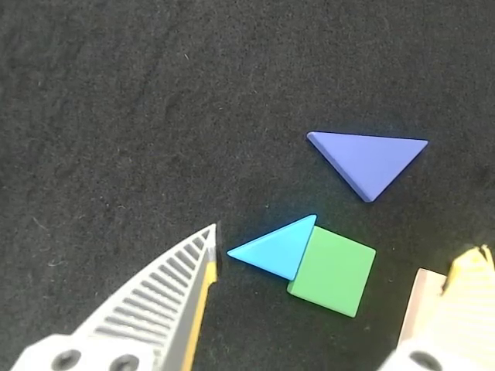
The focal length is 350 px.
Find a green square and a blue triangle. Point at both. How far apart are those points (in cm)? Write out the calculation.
Green square: at (332, 274), depth: about 16.9 cm
Blue triangle: at (368, 161), depth: about 17.8 cm
Gap in the image plane: about 5.8 cm
Depth gap = 17.8 - 16.9 = 0.9 cm
Total distance = sqrt(gap in the image plane^2 + depth gap^2) = sqrt(5.8^2 + 0.9^2) = 5.9 cm
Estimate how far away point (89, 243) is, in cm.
16.1
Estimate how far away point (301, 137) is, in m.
0.181
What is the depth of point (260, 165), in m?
0.177
